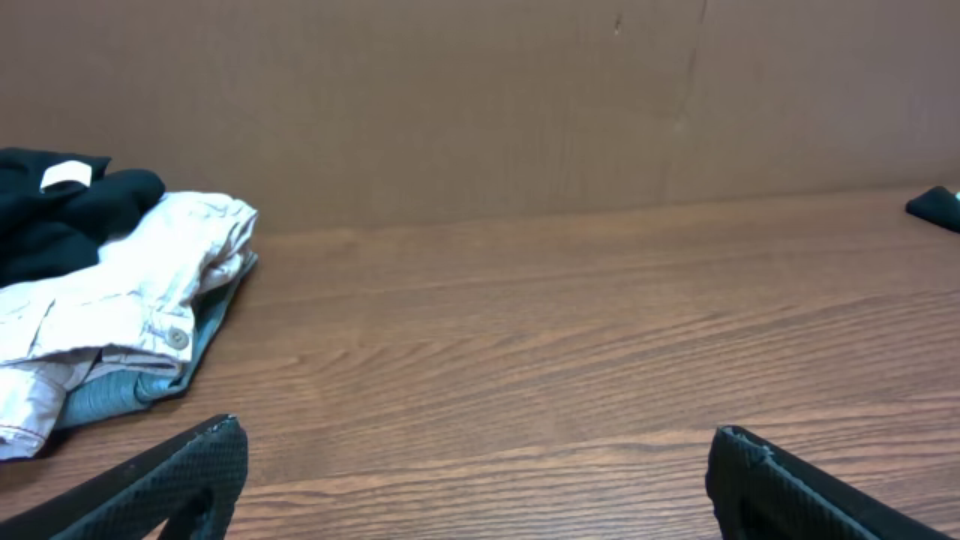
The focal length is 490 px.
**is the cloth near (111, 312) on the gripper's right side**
no

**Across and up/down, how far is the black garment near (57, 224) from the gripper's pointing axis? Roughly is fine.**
left: 31 cm / down: 5 cm

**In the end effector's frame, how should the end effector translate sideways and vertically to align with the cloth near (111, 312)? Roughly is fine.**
left: 24 cm / down: 9 cm

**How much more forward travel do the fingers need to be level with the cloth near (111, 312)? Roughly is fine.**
roughly 20 cm

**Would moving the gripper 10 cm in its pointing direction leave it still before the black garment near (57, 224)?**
yes

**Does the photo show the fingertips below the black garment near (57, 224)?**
yes

